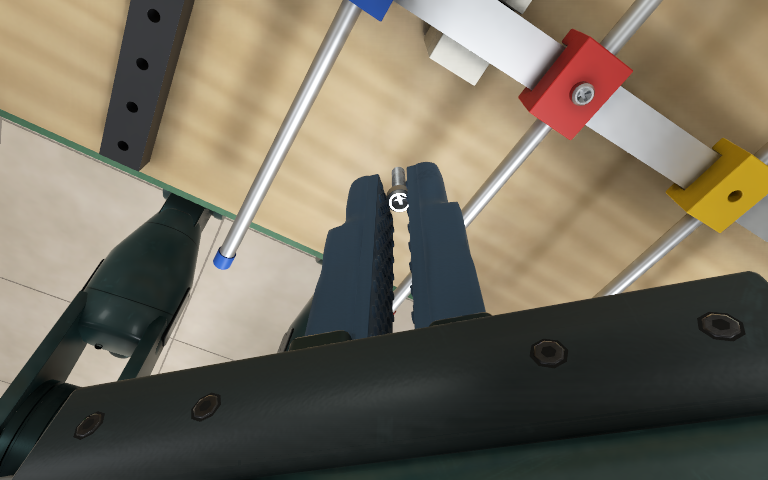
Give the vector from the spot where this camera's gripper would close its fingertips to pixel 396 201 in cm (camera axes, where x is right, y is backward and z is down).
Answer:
(-0.1, 0.2, 0.3)

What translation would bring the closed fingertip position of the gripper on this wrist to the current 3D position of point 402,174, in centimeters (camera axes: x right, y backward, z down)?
(0.1, -0.8, -0.8)

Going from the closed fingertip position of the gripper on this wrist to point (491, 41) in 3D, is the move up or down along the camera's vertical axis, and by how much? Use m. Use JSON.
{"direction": "up", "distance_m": 0.065}

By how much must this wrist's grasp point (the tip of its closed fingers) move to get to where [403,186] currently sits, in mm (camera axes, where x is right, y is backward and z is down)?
(1, 4, -2)

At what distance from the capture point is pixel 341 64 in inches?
9.08

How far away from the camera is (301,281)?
145.0cm

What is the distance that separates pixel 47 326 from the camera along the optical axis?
1.593 metres

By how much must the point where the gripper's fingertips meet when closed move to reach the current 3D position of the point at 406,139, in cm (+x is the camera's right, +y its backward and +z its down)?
(0.8, -10.2, -4.3)

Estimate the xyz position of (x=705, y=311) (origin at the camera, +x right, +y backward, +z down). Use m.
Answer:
(0.041, -0.056, 0.009)

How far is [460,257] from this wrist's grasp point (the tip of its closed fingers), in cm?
5.8

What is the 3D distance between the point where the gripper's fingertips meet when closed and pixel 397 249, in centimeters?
14.8

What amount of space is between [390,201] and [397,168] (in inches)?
0.87

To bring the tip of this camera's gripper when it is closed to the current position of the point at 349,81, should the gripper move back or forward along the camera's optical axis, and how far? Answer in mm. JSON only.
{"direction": "forward", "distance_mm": 84}

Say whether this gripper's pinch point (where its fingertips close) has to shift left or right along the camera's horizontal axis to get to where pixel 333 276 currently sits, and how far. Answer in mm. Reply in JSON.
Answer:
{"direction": "left", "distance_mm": 18}

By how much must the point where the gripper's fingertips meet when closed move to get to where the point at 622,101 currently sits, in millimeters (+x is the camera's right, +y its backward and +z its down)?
(98, -38, -44)

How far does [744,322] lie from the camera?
0.054 metres

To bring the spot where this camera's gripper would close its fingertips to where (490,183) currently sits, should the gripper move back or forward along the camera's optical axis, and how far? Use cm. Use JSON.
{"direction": "forward", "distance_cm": 5.1}

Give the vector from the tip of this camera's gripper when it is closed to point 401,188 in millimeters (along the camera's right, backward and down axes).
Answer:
(0, 6, -1)
